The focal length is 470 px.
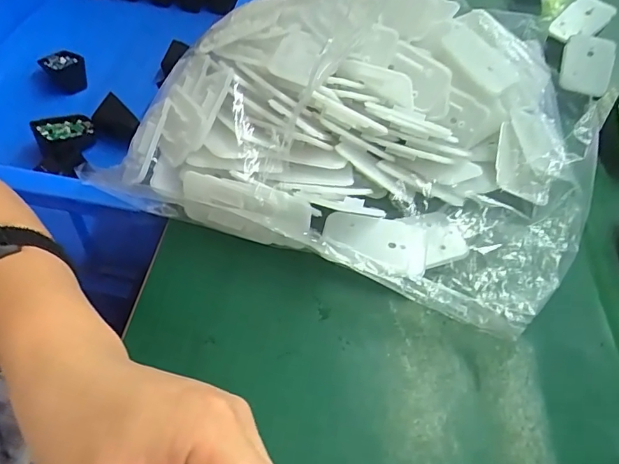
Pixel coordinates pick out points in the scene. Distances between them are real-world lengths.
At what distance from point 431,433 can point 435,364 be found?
4.0 cm

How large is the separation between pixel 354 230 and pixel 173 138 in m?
0.144

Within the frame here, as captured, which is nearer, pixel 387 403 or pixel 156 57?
pixel 387 403

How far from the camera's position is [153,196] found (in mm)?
315

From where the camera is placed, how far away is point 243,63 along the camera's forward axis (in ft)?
1.144

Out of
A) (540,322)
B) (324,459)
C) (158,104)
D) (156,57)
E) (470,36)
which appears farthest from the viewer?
(156,57)

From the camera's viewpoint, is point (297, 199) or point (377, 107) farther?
point (377, 107)

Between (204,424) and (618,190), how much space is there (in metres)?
0.377

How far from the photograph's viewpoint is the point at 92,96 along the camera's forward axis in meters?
0.605

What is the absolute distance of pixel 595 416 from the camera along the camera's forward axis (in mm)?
267

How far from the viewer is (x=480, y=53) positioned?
0.378 meters

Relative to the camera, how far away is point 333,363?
0.908ft

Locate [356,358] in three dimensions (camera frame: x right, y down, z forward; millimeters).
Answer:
(27, 75, 280)

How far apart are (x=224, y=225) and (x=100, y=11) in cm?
56.3

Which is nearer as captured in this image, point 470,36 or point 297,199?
point 297,199

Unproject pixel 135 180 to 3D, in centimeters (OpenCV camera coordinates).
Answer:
(-12.1, -3.6, 31.7)

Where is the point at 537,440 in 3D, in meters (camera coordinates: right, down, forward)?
(0.120, 0.110, 0.256)

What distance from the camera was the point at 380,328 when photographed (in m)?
0.292

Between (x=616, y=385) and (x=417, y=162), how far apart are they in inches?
7.17

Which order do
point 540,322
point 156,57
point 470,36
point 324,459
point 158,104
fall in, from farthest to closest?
point 156,57 > point 470,36 > point 158,104 > point 540,322 > point 324,459

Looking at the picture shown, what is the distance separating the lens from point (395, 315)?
0.976 ft

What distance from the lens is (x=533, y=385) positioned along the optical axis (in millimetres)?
273
